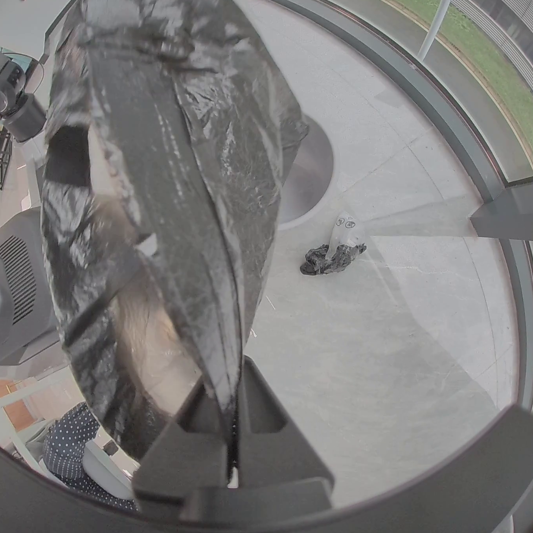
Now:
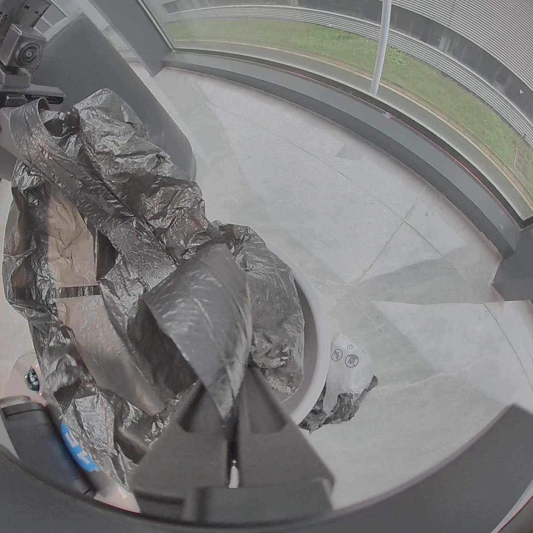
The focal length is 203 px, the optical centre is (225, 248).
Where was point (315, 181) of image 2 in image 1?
[345, 100]
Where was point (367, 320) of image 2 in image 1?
[366, 207]
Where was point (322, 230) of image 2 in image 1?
[344, 136]
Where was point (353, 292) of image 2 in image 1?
[359, 184]
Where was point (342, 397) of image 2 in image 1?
[340, 247]
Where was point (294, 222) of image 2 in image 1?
[324, 126]
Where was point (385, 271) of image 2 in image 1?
[385, 175]
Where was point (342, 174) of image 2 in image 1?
[367, 100]
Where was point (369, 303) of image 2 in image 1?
[369, 194]
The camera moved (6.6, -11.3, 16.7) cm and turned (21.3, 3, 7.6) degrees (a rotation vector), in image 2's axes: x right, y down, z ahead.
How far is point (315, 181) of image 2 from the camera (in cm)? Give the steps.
In image 1: (345, 100)
Lens distortion: too large to triangulate
Depth by eye ≈ 40.2 cm
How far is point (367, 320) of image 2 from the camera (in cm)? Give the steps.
In image 1: (366, 207)
Lens distortion: too large to triangulate
Depth by eye ≈ 32.4 cm
